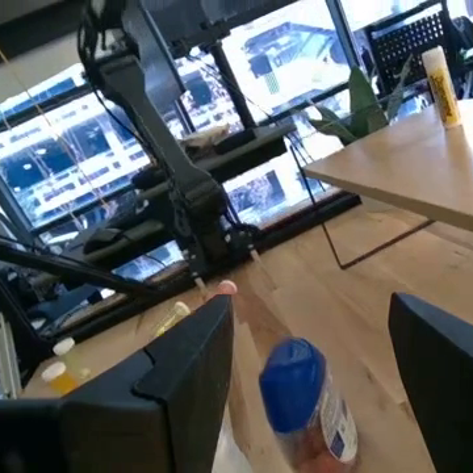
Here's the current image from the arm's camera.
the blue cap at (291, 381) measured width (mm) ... 39
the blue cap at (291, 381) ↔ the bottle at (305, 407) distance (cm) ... 1.7
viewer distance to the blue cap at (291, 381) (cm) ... 26.1
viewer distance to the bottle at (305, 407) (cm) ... 25.6
